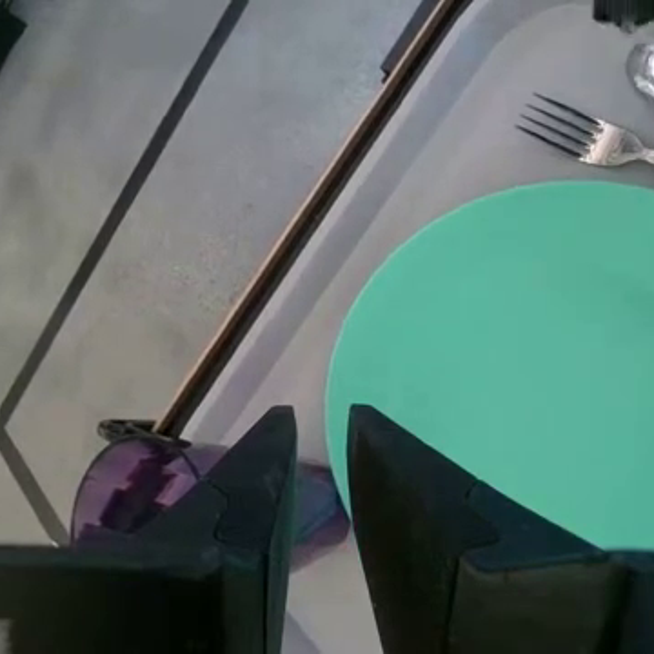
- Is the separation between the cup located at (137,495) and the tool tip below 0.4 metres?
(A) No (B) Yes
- B
